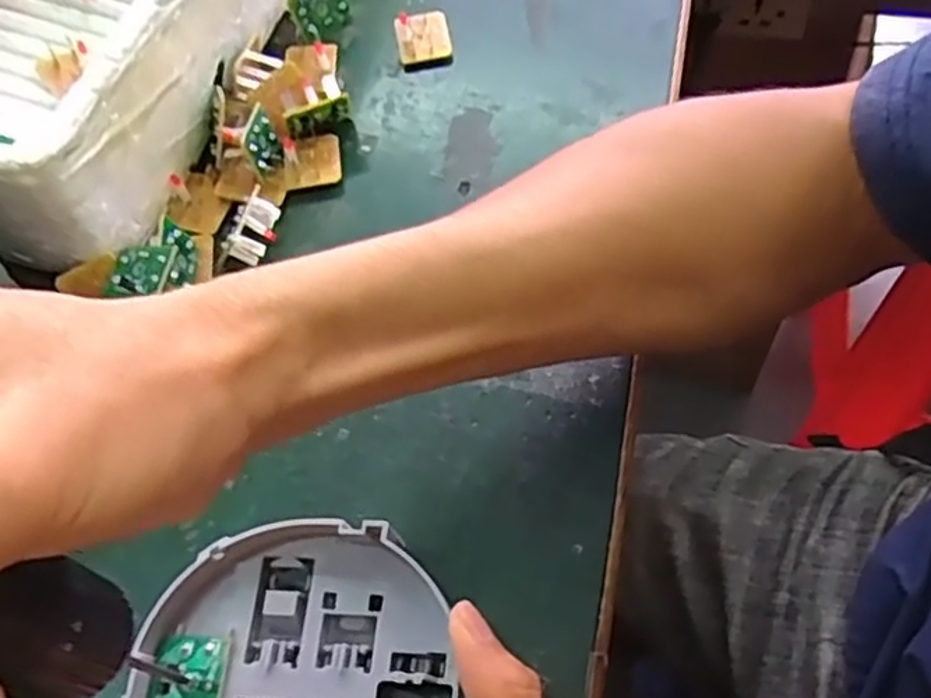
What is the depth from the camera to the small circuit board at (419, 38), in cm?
40.8
